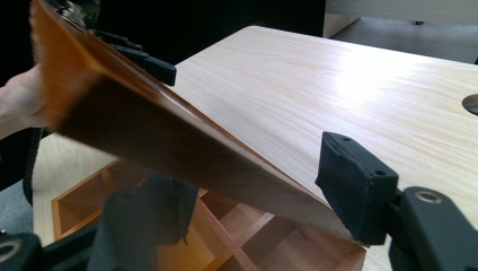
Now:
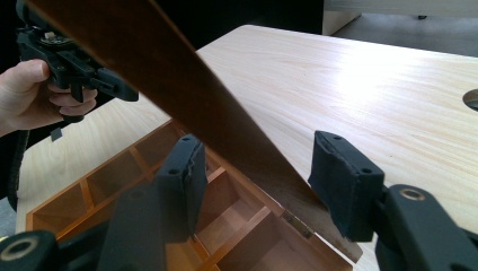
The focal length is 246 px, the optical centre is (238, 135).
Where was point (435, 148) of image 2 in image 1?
[437, 148]
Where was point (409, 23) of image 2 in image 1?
[407, 28]
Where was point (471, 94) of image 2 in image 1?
[470, 98]
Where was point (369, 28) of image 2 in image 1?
[367, 32]
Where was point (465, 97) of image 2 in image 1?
[464, 102]
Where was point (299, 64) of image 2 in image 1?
[306, 66]
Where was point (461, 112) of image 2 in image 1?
[461, 115]
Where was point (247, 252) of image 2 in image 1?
[266, 238]
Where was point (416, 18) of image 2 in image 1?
[413, 23]
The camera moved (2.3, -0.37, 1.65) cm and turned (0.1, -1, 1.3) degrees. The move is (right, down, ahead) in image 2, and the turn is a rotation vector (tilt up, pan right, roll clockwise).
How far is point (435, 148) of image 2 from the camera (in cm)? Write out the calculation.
Match in image 1: (437, 148)
Lens distortion: small
Corrected for the turn = (437, 148) rotated by (-0.1, 1, -1.3) degrees = (444, 144)
Shift in x = 444 - 435 = 9 px, too small to triangulate
Depth ≈ 24.8 cm
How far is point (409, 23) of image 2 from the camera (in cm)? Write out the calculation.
Match in image 1: (407, 28)
Lens distortion: small
Corrected for the turn = (407, 28) rotated by (-0.1, 1, -1.3) degrees = (411, 23)
Shift in x = 411 - 409 = 2 px, too small to triangulate
Depth ≈ 179.9 cm
